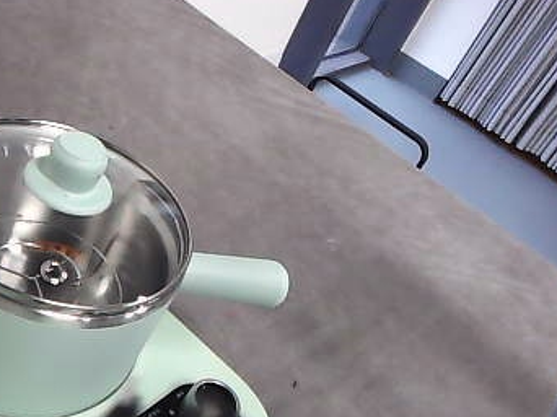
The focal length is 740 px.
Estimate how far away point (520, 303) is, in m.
0.802
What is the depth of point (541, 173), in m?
3.395
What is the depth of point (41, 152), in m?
0.457
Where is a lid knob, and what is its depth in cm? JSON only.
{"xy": [65, 179], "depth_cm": 38.2}
